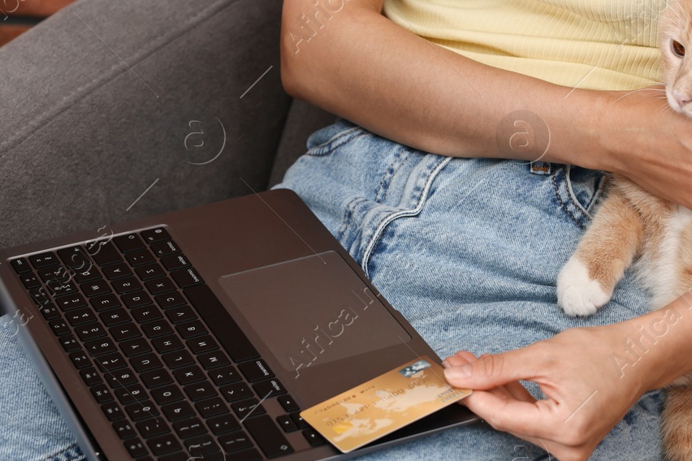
Q1. From this vantage point, how far off is the laptop at (188, 334)?
A1. approx. 0.711 m

Q2. How far does pixel (342, 447) lie from the point of view of this shot?
A2. approx. 0.655 m

Q3. How far from the laptop at (188, 334) is the laptop keyboard at (161, 355)?
A3. approx. 0.019 m

